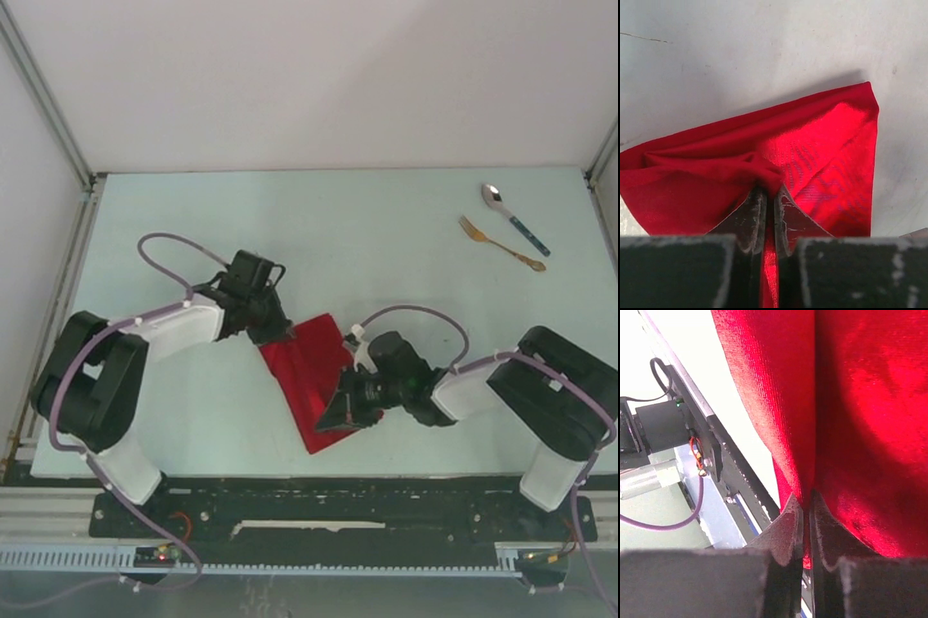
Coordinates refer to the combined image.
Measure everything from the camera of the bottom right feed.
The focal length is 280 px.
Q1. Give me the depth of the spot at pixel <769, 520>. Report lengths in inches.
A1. Roughly 10.2 in

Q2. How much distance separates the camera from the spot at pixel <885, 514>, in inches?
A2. Roughly 4.5 in

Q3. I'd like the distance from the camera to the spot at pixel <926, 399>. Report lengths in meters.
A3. Roughly 0.079 m

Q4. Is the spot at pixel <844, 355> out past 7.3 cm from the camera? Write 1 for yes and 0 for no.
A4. 1

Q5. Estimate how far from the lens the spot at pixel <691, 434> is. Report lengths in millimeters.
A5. Roughly 386 mm

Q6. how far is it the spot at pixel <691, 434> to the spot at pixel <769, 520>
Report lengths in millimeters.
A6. Roughly 189 mm

